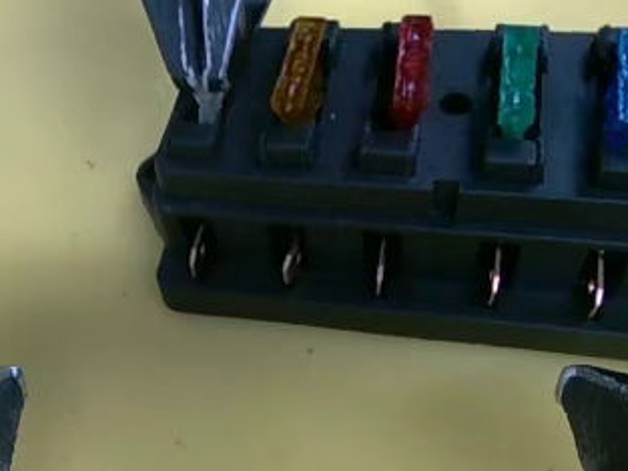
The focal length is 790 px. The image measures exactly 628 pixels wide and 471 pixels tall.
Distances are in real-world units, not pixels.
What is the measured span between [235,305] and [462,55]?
5.7cm

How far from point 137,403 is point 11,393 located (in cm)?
4.1

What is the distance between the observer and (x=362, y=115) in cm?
13.3

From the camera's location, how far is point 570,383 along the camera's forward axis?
0.103m

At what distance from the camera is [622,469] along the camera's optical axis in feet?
0.296

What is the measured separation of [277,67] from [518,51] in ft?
0.126

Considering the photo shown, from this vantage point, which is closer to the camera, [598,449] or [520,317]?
[598,449]

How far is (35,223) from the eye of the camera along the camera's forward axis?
15.4 cm

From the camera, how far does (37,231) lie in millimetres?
153

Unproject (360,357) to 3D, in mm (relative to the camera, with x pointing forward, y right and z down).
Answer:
(139, 8, 22)

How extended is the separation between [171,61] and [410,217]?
44 millimetres

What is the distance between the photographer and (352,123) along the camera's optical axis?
0.131 meters

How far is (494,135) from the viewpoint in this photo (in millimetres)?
126

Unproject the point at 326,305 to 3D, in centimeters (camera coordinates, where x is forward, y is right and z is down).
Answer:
(13.5, 0.2, 1.2)

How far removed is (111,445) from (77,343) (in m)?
0.022

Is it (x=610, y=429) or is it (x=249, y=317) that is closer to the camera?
(x=610, y=429)

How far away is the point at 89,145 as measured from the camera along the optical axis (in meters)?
0.166

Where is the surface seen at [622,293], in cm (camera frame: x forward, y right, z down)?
(13.4, 5.0, 1.0)

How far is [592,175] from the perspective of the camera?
4.89 inches
